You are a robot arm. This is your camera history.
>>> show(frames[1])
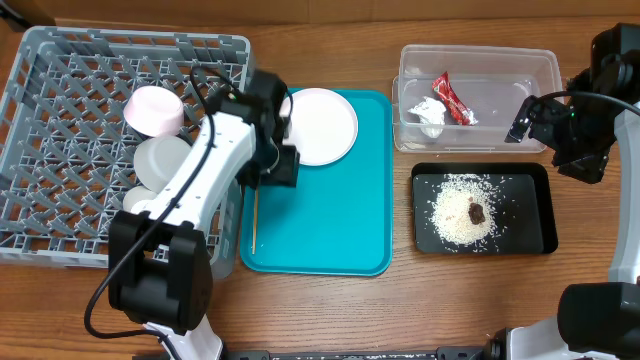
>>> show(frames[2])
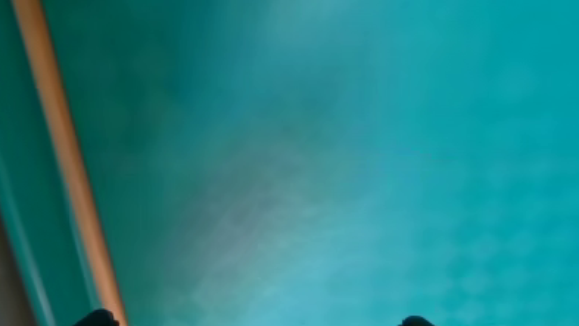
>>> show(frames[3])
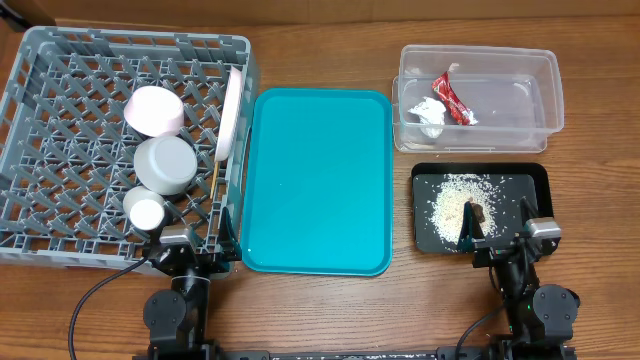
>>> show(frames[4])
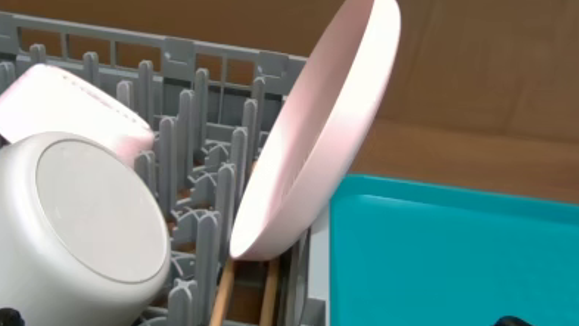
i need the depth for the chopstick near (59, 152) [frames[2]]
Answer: 6.1 in
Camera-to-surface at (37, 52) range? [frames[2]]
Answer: 5.5 in
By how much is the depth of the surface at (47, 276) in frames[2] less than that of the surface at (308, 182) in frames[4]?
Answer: 1.6 in
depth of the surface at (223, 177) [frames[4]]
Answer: 11.2 in
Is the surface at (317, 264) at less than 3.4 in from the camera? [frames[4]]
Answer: No
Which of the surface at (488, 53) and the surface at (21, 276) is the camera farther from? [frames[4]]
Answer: The surface at (488, 53)
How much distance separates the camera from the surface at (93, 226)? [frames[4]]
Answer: 8.2 in
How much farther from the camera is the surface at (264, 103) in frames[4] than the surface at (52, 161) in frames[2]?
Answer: 12.7 in
